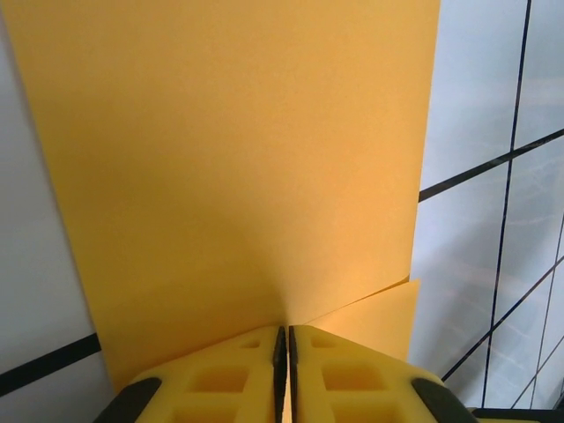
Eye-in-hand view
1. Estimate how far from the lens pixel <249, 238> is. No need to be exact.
3 inches
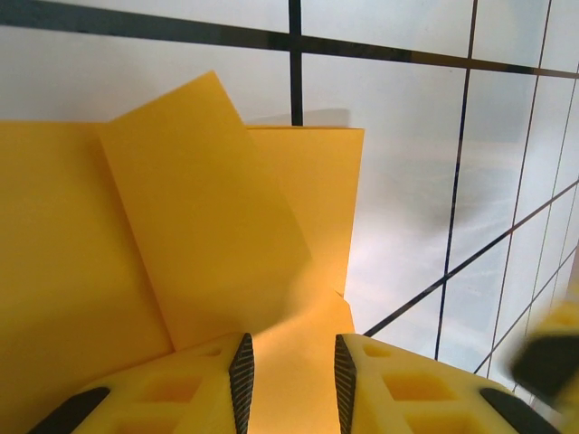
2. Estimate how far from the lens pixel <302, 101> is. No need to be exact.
4 inches
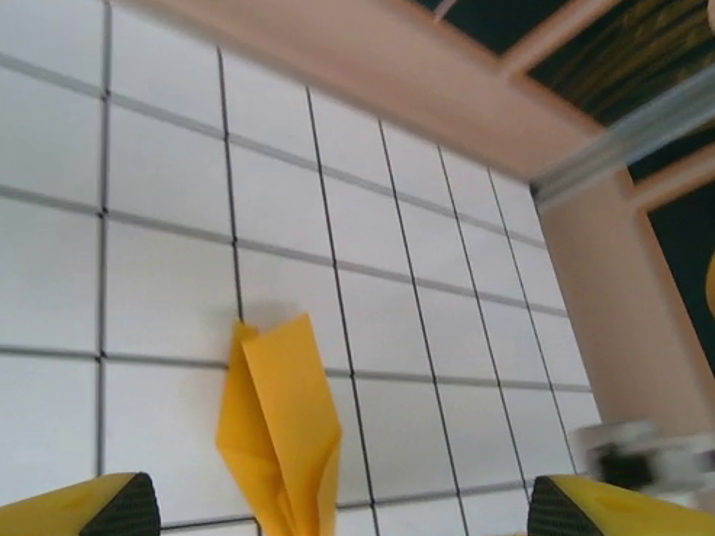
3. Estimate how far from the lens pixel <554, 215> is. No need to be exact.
35 inches
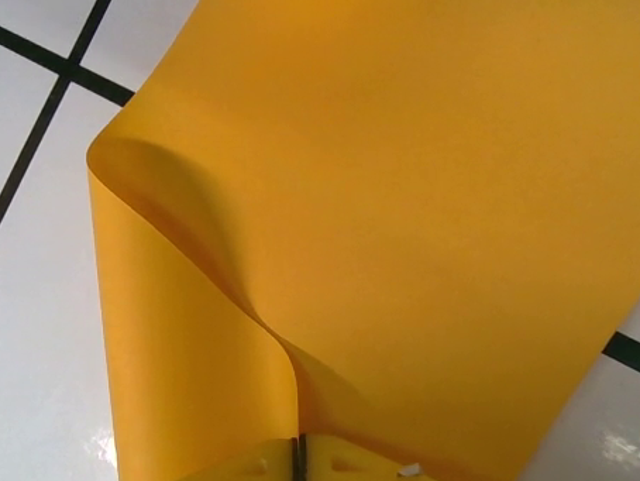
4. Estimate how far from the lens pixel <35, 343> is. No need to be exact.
4 inches
